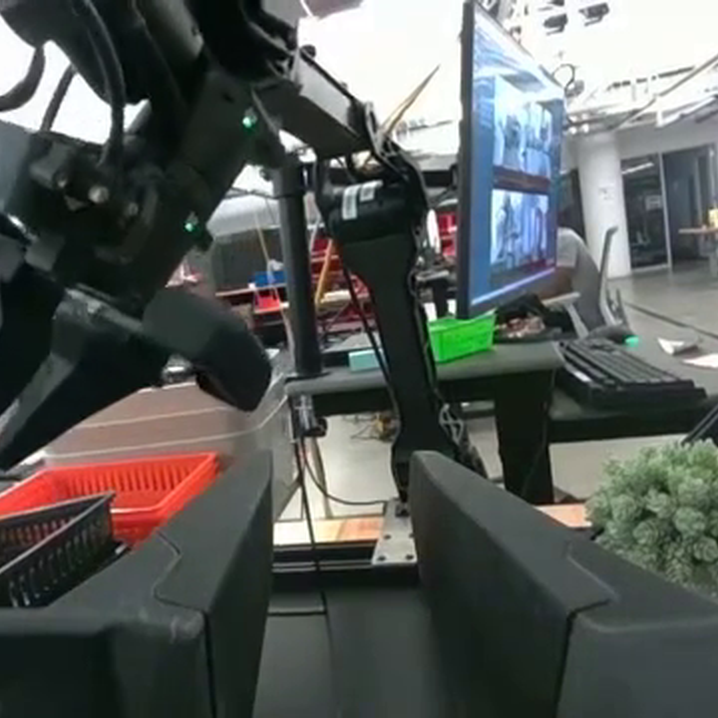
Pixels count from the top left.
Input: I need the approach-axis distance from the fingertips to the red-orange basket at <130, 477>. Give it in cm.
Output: 34.6cm
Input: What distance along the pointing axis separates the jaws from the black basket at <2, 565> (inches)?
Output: 9.6in
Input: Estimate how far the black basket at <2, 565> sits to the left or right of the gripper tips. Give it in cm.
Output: Left: 19.0cm
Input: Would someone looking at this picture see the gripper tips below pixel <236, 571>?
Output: No
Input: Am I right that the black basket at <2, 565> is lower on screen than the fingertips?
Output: Yes
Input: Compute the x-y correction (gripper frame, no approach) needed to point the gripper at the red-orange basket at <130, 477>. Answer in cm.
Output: Left: 13.2cm; down: 19.9cm
